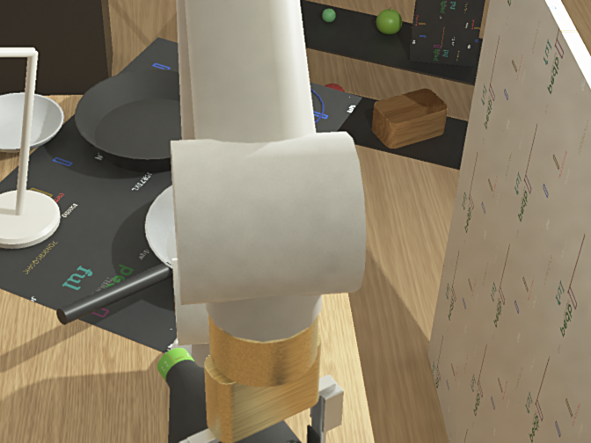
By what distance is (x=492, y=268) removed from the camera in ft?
5.872

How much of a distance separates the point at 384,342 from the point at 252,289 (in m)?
1.719

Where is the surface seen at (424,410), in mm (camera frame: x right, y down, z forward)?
(264, 386, 2203)

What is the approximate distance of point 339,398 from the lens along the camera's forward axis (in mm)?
812

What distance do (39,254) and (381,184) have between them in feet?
4.526

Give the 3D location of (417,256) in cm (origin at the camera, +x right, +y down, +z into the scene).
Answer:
(28.8, 8.2, 254.7)

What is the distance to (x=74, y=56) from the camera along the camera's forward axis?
2.889 metres

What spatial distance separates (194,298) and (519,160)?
3.475 ft

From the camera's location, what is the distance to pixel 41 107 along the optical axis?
1724 millimetres

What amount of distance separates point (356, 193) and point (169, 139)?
109.6 centimetres

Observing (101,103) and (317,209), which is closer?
(317,209)

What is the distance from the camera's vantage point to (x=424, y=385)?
2.252 meters

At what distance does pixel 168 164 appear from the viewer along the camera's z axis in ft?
5.317

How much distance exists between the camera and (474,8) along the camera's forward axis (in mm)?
2568

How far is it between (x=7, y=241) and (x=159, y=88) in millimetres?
413

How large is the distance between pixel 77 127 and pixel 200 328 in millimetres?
551

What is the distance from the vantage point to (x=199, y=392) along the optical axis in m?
0.858

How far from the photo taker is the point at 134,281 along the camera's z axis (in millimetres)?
1388

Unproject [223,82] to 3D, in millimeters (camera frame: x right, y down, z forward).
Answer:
(-45, -87, 673)
